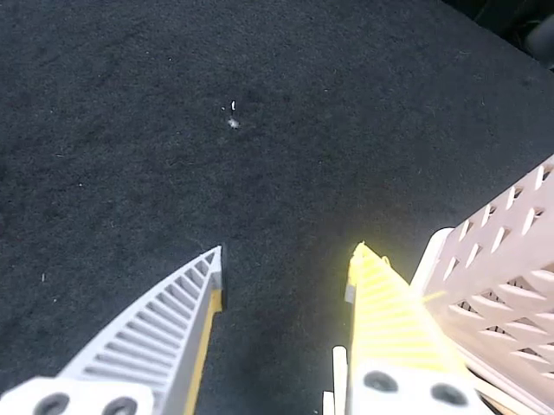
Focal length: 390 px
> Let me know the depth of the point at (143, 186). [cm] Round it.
20 centimeters, roughly.
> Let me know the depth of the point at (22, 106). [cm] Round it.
21 centimeters, roughly.
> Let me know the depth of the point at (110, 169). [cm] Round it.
20 centimeters, roughly.
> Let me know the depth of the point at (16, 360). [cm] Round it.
15 centimeters, roughly.
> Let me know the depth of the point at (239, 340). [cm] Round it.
17 centimeters, roughly.
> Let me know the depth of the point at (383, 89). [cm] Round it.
28 centimeters, roughly.
